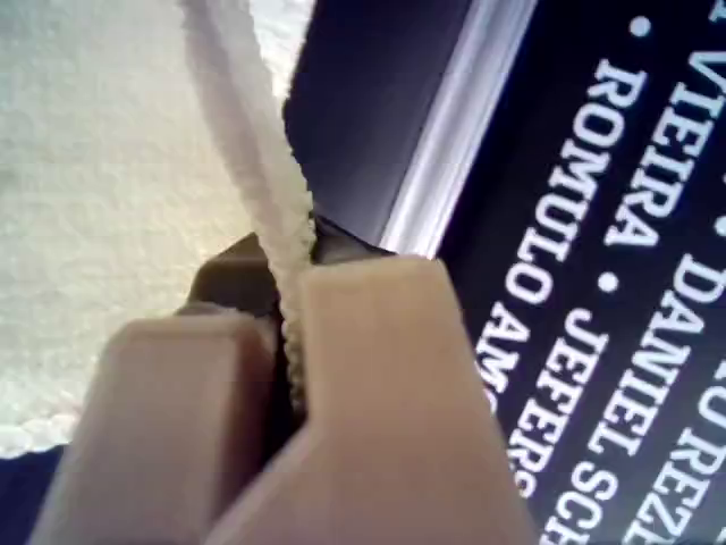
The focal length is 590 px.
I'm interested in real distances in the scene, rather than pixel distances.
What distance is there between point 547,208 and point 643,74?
93 millimetres

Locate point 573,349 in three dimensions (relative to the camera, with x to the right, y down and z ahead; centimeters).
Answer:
(12.8, 3.4, 36.0)

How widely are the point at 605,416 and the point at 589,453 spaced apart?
2.7cm

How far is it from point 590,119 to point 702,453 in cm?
21.2

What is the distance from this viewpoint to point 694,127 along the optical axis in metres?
0.325

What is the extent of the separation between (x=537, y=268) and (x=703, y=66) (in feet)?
0.480

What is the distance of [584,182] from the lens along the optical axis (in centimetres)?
34.8

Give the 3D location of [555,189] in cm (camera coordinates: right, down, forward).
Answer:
(11.5, -6.5, 35.4)

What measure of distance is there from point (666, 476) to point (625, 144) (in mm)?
203

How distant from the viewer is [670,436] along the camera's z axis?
0.346m

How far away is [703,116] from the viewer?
1.059ft

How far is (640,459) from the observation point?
35.3cm

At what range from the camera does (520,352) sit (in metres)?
0.371

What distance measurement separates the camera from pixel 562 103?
34.7 centimetres

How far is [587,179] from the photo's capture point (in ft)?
1.139

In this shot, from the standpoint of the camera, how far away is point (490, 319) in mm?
375

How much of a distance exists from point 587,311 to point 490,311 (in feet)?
0.195

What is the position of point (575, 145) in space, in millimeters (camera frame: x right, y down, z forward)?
(125, -90, 347)
